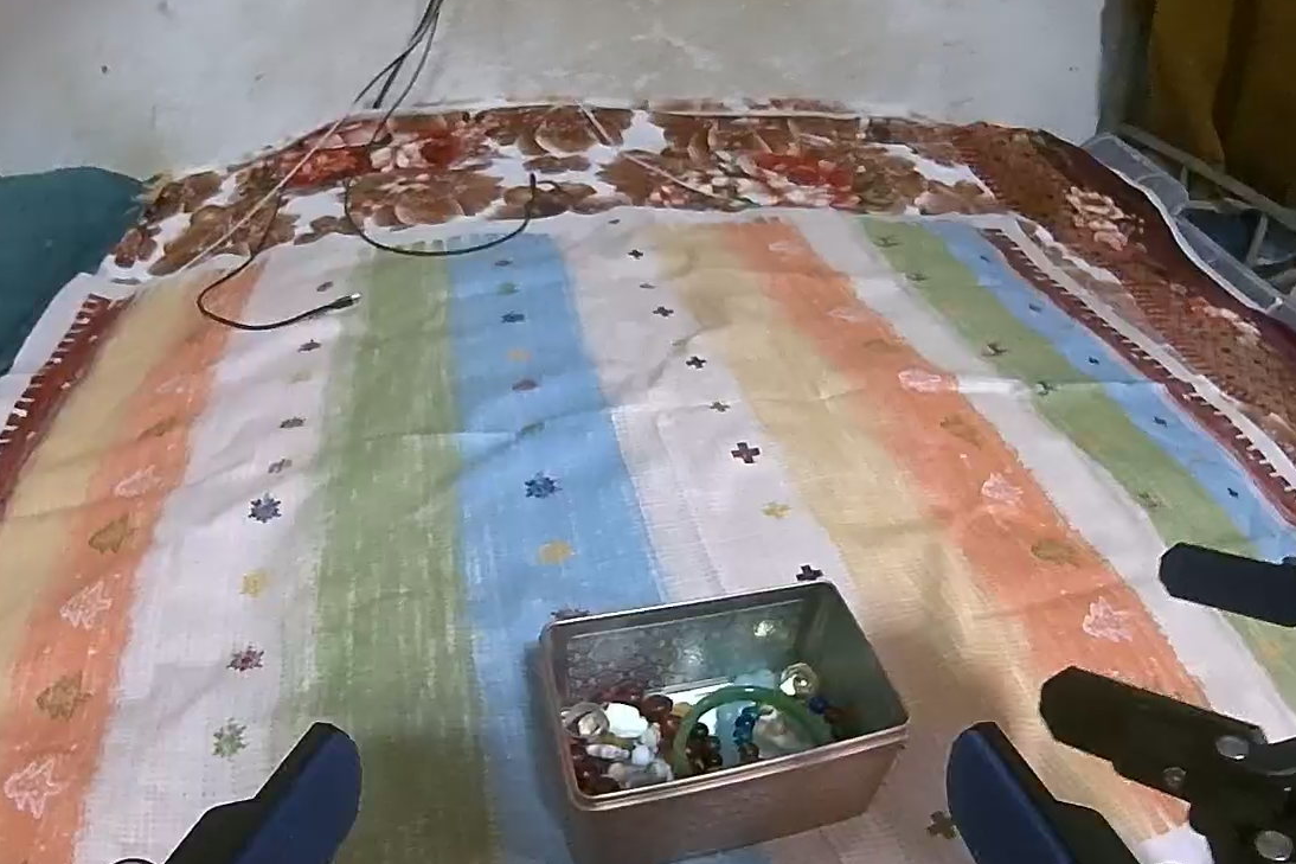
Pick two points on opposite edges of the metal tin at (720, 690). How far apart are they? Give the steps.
Physical size ~ 11.3 cm
Opposite edges: (706, 599), (746, 844)
Size in the image = sqrt((746 - 706)**2 + (844 - 599)**2) = 248 px
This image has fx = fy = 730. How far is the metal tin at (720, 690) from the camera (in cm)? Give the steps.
Depth = focal length * physical size / size in the image = 730 * 11.3 / 248 = 33.3 cm
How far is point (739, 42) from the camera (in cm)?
94.8
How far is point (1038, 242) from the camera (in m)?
0.93
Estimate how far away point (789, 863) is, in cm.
29.2
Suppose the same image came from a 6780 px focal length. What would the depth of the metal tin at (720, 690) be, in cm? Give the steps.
Depth = focal length * physical size / size in the image = 6780 * 11.3 / 248 = 308.9 cm
